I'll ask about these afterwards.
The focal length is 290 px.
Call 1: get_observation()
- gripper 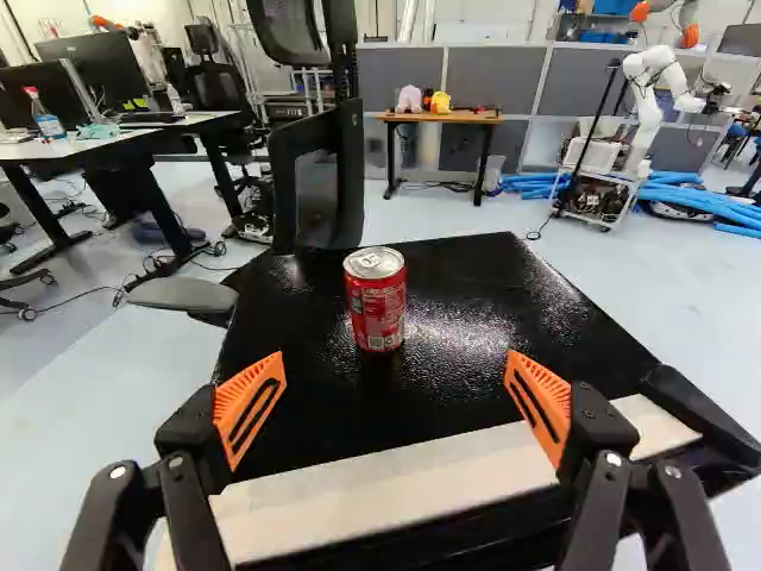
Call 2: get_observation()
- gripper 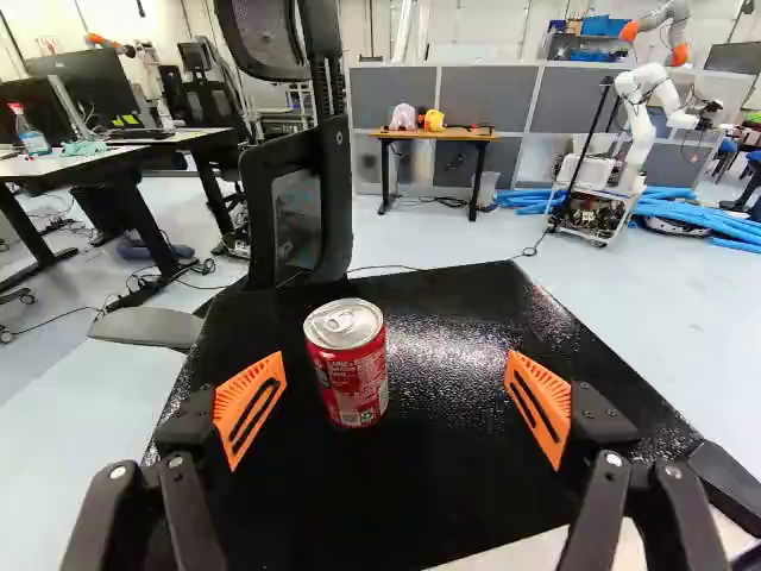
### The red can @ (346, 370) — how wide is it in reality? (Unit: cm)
5.2

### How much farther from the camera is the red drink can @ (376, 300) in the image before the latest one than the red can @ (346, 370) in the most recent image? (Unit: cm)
6.3

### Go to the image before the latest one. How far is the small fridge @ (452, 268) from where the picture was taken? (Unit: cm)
44.2

